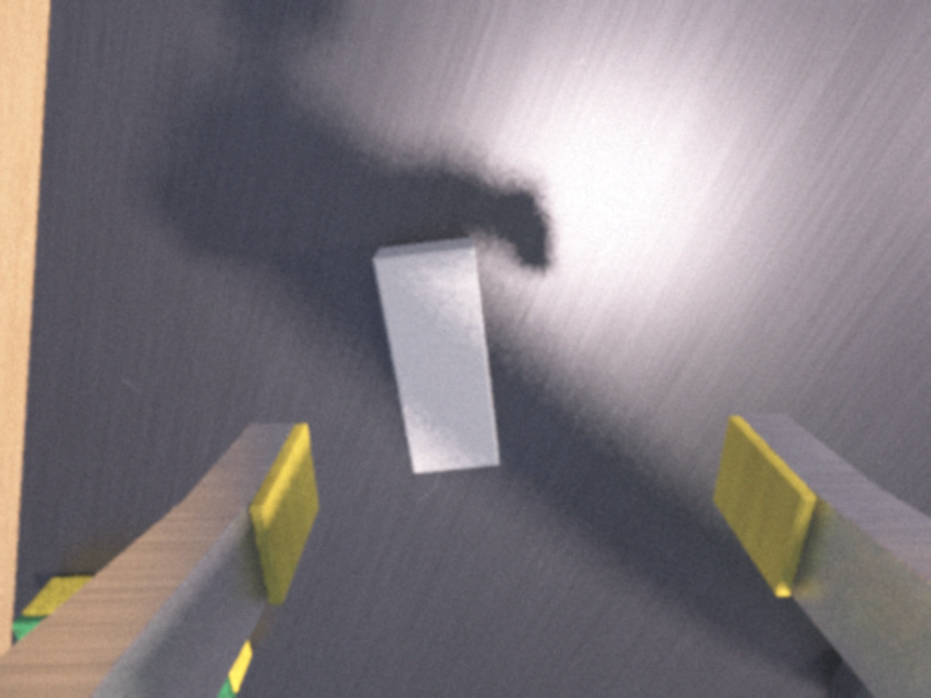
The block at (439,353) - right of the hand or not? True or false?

False

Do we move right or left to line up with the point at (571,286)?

Right

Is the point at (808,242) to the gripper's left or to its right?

Right

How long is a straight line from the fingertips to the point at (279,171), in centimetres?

15.6 cm

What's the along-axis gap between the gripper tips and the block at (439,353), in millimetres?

106 mm

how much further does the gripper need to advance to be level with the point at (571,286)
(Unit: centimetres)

12.4 cm

